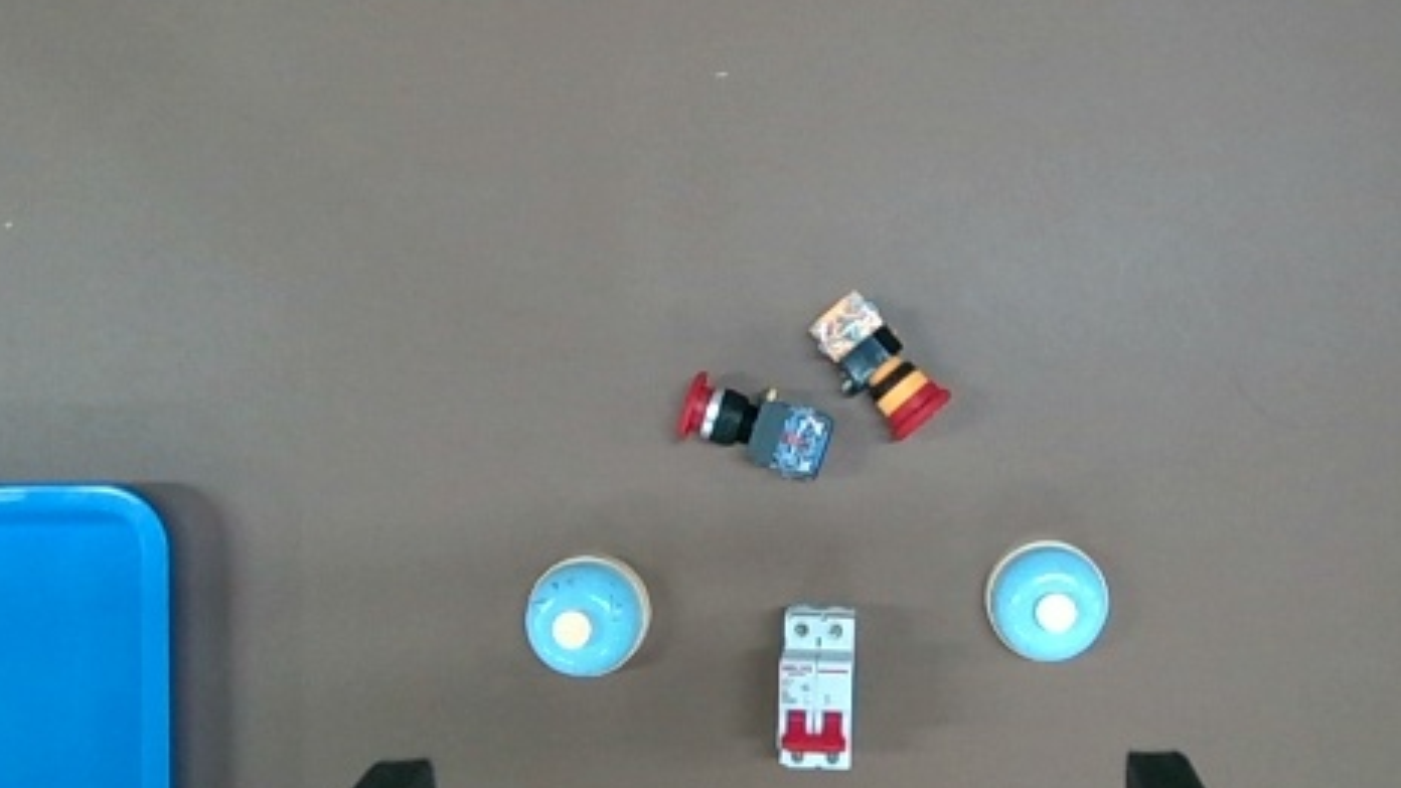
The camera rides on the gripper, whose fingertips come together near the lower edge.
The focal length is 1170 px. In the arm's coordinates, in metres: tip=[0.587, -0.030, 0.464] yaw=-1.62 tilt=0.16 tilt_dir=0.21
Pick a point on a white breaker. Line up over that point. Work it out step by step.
White breaker: at (822, 635)
Spot straight below the gripper: (867, 493)
Gap right in the image ≈ -0.023 m
Gap up in the image ≈ -0.068 m
Image right, in the arm's axes = (cos(yaw), sin(yaw)) = (cos(-1.62), sin(-1.62)) = (-0.049, -0.999)
Image up, in the arm's axes = (-sin(yaw), cos(yaw)) = (0.999, -0.049)
Move = gap right × image right + gap up × image up = -0.023 × (-0.049, -0.999) + (-0.068) × (0.999, -0.049) = (-0.067, 0.026) m
New position = tip + move = (0.587, -0.030) + (-0.067, 0.026) = (0.520, -0.004) m
Distance to move = √((-0.067)² + 0.026²) = 0.072 m
Lined up already (within 0.02 m)? 0.072 ≥ 0.02, so no
